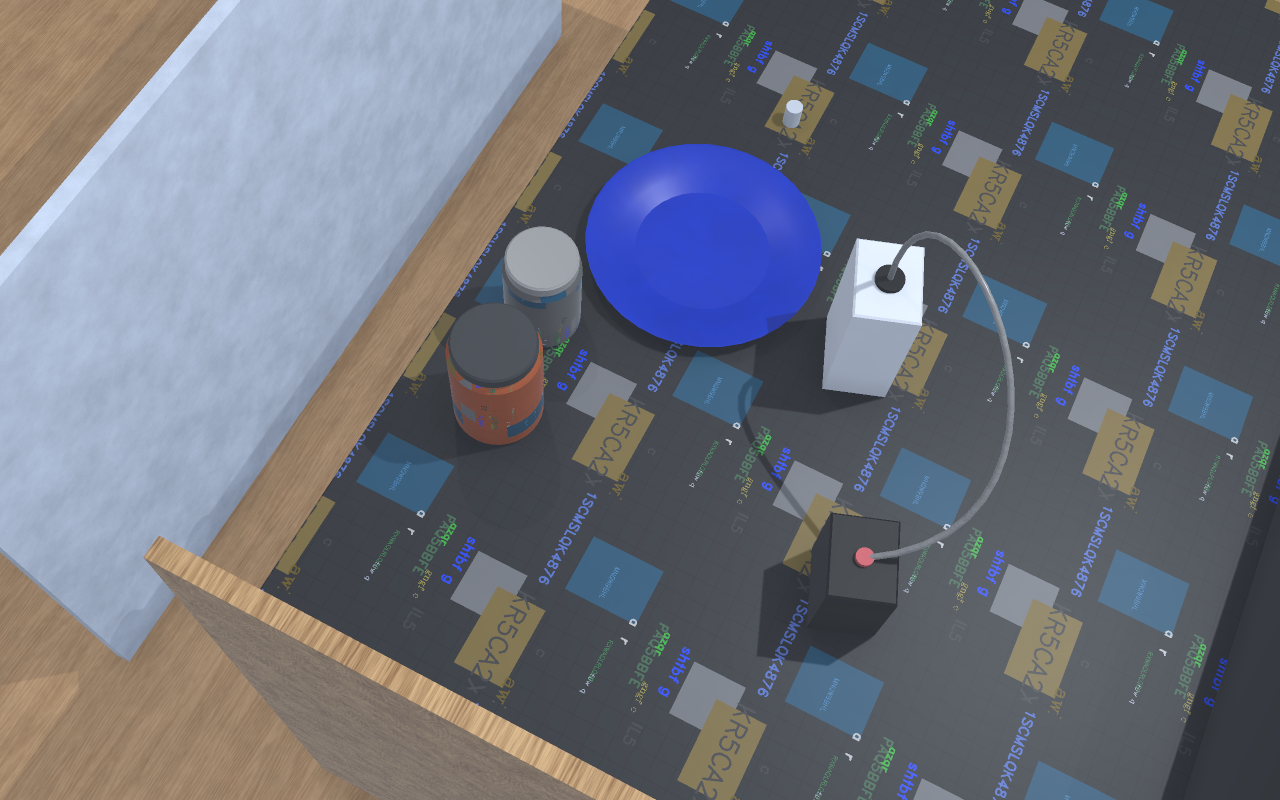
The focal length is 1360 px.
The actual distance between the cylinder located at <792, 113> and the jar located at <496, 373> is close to 0.51 meters.
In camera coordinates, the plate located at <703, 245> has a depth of 1.46 meters.
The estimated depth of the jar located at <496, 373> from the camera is 1.22 meters.
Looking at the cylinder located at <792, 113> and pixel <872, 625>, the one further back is the cylinder located at <792, 113>.
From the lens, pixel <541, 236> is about 1.31 meters away.
